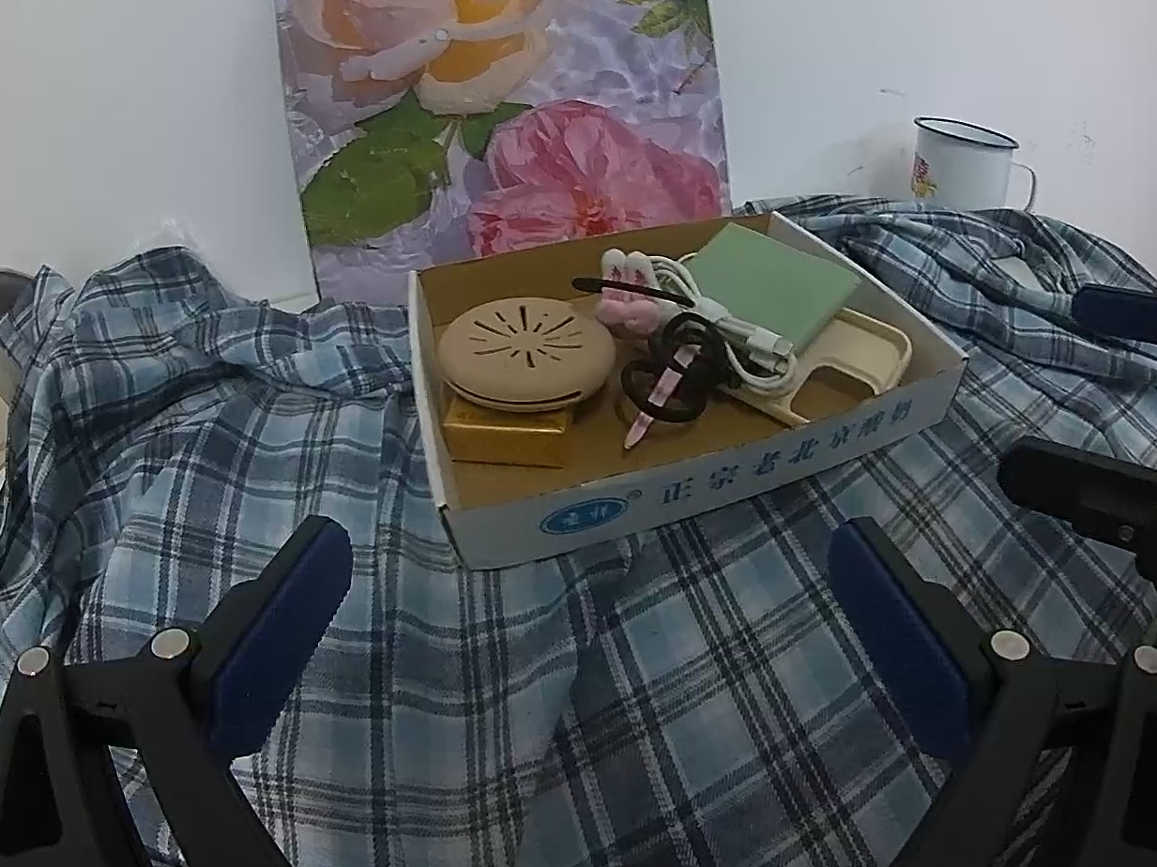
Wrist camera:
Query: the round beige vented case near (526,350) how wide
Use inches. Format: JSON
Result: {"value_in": 3.1}
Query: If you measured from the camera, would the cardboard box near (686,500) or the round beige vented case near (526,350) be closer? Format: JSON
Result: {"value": "cardboard box"}
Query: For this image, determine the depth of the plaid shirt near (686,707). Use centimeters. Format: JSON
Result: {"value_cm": 15.5}
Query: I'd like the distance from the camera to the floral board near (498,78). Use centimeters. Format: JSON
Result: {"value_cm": 34.0}
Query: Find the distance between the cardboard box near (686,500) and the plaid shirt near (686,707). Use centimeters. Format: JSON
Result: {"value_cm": 7.7}
